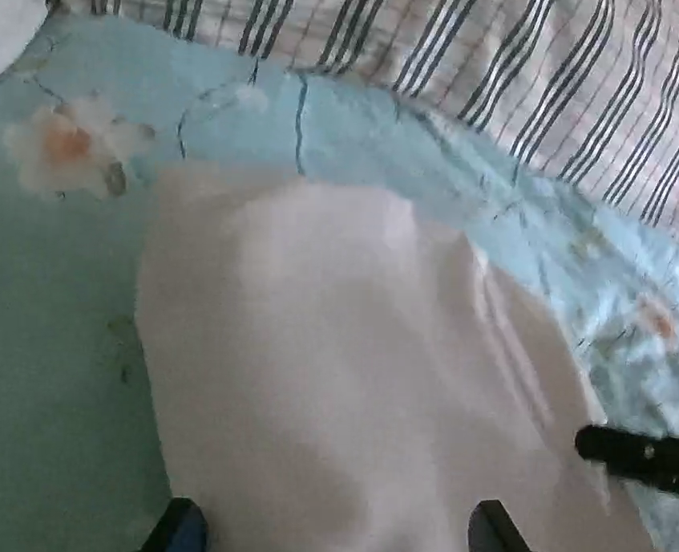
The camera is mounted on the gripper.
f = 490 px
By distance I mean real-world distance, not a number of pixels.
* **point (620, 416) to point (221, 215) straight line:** 34.6cm
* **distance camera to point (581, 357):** 40.1cm
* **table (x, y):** table not visible
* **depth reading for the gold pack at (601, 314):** gold pack not visible
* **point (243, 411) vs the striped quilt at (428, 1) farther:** the striped quilt at (428, 1)
